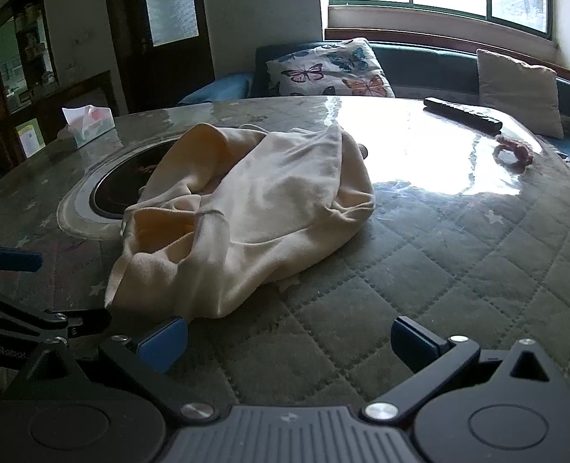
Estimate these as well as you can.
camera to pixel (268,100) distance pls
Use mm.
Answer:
639
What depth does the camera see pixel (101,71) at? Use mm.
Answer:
2103
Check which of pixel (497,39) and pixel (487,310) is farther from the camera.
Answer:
pixel (497,39)
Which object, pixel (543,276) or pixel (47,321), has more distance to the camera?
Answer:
pixel (543,276)
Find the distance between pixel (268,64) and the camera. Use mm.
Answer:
1645
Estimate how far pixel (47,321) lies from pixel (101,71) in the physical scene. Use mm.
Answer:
2824
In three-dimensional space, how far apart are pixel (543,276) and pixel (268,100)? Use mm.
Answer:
601
